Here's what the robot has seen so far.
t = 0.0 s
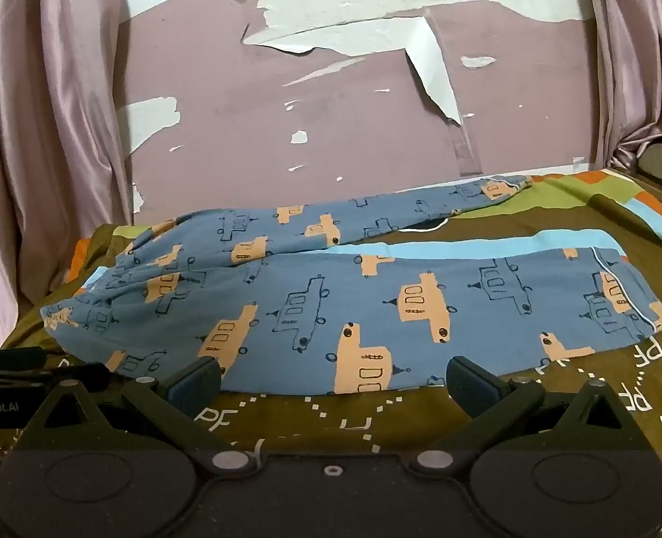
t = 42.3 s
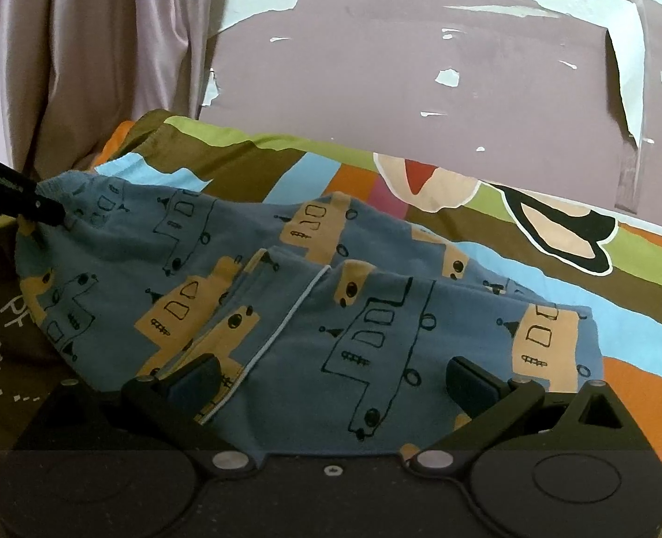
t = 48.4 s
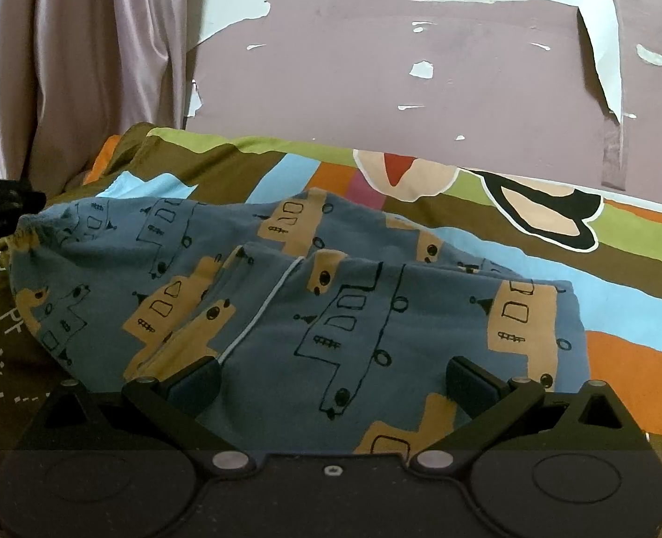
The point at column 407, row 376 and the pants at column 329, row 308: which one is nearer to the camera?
The point at column 407, row 376.
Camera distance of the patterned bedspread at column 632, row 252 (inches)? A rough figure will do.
9 inches.
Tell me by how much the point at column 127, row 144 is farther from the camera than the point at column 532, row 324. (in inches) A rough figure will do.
9 inches.
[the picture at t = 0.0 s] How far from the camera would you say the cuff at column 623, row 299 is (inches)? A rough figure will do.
8 inches.
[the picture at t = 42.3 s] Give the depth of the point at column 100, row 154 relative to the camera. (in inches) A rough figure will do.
16 inches.
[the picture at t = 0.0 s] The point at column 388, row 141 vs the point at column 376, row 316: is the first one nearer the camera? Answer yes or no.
No.
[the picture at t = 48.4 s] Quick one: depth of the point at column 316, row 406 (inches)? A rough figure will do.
5 inches.
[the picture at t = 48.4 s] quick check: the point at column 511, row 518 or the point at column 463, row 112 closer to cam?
The point at column 511, row 518.
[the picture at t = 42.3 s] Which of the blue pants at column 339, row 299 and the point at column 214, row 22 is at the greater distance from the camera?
The point at column 214, row 22.
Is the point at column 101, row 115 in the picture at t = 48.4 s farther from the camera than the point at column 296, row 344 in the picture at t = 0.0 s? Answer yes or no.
Yes.
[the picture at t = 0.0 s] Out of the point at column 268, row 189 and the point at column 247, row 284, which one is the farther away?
The point at column 268, row 189.
